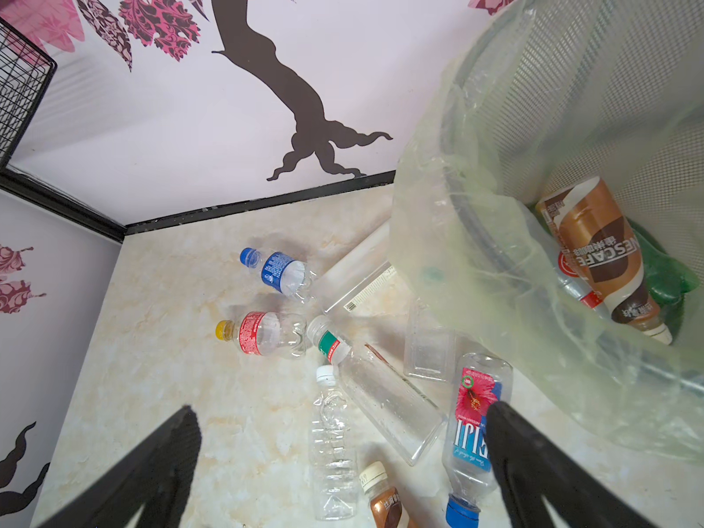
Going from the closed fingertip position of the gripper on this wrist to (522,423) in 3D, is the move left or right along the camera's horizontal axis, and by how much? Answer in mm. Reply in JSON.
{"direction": "right", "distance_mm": 50}

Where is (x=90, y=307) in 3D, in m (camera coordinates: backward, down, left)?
(-0.675, 0.095, 0.614)

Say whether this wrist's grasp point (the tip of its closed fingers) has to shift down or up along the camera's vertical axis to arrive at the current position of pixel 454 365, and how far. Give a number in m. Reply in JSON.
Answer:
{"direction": "down", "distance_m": 0.063}

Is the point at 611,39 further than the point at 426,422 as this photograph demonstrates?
No

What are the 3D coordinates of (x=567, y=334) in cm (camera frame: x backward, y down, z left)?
(-12.4, 2.6, -8.7)

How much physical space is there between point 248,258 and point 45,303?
47.9 centimetres

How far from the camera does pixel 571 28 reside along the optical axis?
219mm

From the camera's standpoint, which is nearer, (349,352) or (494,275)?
(494,275)

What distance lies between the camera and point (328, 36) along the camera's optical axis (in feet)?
1.173

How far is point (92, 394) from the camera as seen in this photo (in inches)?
22.15

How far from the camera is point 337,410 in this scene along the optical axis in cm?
41.9

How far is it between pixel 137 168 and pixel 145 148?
2.72 inches

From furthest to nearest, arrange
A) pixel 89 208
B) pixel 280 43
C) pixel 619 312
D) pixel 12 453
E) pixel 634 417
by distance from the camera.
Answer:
pixel 89 208
pixel 12 453
pixel 280 43
pixel 619 312
pixel 634 417

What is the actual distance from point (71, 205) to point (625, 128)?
95.5 centimetres

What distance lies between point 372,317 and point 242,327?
194 mm

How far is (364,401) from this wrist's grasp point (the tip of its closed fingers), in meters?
0.284

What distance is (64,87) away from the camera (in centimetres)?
40.2

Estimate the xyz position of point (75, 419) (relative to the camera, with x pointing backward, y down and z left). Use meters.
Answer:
(-0.554, 0.277, 0.525)

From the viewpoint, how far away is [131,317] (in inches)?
23.61

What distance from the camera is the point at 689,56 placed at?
0.225m

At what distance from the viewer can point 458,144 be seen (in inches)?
7.03

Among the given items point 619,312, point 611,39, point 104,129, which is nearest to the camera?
point 611,39

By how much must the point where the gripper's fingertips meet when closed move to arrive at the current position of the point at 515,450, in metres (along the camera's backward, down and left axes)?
(0.013, 0.000, -0.049)

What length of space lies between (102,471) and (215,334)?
0.278m

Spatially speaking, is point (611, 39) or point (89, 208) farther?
point (89, 208)

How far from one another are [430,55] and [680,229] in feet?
1.101

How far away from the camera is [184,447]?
0.285ft
